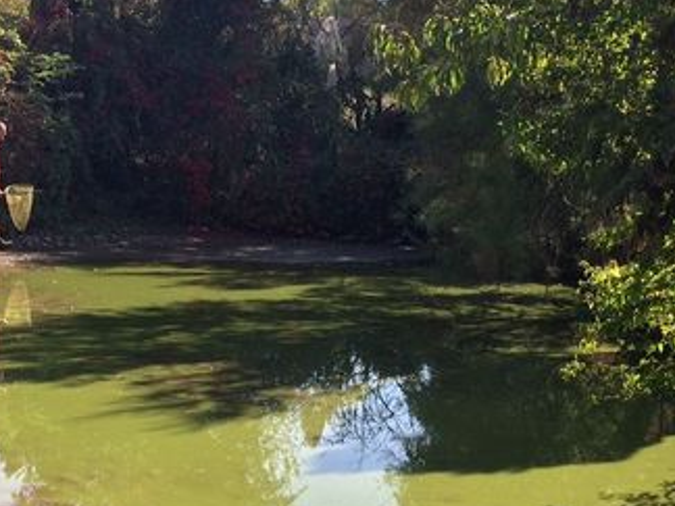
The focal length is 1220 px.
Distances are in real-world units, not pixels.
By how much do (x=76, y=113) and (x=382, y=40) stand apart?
20.4 metres

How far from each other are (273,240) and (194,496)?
17.3 m

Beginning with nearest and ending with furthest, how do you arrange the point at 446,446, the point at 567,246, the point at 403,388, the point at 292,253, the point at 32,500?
the point at 32,500
the point at 446,446
the point at 403,388
the point at 567,246
the point at 292,253

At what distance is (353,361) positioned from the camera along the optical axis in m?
12.5

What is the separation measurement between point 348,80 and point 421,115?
35.2ft

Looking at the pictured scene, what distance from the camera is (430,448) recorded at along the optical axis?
9048 mm

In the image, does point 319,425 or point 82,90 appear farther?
point 82,90

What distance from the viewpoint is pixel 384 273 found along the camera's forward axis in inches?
796

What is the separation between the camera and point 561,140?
5.19m

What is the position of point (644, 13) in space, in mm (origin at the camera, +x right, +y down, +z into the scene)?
(1139, -888, 4506)

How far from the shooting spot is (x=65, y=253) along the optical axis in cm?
2085

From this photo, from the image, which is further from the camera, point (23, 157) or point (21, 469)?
point (23, 157)

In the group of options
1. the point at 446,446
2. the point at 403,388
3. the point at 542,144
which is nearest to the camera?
the point at 542,144

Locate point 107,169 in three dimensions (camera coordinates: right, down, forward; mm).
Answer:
(-4877, -1765, 26030)

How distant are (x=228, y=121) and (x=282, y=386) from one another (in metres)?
15.0

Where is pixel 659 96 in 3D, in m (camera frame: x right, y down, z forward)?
(1.15, -0.56, 4.33)

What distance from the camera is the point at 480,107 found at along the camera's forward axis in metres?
14.7

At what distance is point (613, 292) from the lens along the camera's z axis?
5915 mm

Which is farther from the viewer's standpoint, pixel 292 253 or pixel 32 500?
pixel 292 253

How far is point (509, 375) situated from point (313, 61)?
52.8ft

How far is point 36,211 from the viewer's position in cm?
2291

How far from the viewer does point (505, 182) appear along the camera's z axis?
48.1ft

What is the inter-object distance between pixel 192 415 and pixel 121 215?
53.1 ft
